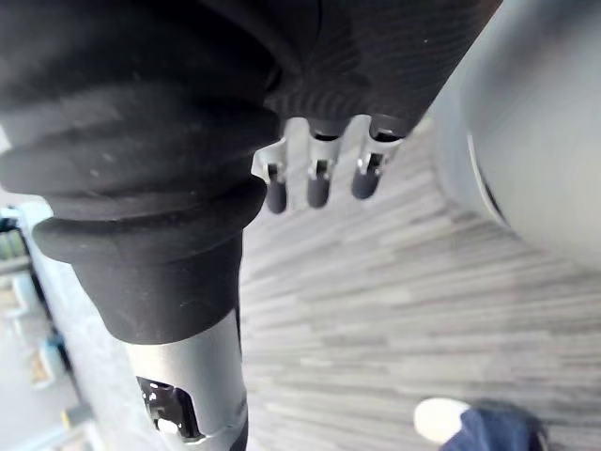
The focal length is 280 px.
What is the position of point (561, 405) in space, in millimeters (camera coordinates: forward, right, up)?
(492, 484, -306)

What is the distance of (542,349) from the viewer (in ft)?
1.622

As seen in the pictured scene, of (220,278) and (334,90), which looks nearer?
(220,278)

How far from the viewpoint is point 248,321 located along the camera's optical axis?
3.815ft

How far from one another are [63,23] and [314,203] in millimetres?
143

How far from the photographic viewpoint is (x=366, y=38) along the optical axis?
0.222 ft

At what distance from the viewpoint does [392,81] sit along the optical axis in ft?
0.278

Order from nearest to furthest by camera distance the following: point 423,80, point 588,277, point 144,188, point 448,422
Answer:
point 144,188 → point 423,80 → point 588,277 → point 448,422

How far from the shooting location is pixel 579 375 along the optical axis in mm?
463

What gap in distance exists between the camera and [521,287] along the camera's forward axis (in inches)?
19.51

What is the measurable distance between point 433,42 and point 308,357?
3.243ft

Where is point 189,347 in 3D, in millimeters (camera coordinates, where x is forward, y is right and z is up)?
(63, -23, -25)

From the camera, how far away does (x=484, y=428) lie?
578 millimetres

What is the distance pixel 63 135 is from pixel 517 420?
0.796 meters

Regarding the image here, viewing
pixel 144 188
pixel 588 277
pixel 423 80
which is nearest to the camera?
pixel 144 188

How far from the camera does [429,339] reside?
639 millimetres

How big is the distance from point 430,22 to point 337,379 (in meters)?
0.956

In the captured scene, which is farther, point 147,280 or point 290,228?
point 290,228

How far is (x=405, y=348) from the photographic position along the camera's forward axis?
689 mm

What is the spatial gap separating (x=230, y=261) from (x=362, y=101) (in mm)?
69

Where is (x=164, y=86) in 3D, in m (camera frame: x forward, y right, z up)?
(0.042, -0.019, 0.022)

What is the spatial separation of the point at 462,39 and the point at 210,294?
0.089 metres

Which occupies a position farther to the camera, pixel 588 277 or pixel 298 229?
pixel 298 229
